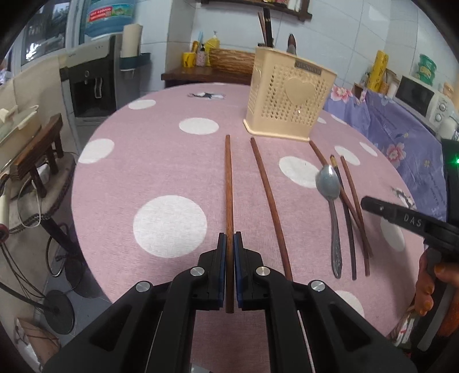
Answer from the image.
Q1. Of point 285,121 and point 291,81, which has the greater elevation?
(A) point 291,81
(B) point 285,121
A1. A

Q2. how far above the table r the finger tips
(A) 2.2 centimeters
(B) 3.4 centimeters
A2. A

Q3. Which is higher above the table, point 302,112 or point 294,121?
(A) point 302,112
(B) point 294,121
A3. A

